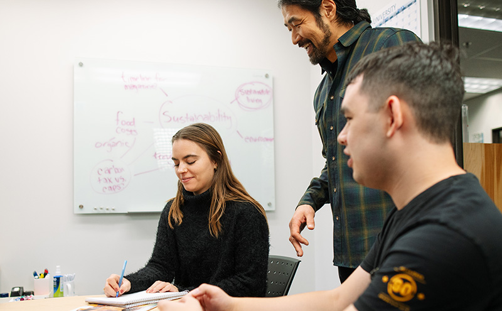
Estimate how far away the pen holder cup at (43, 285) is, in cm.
259.6
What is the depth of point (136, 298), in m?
1.36
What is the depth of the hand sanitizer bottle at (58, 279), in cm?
258.6
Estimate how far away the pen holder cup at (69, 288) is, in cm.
261.5
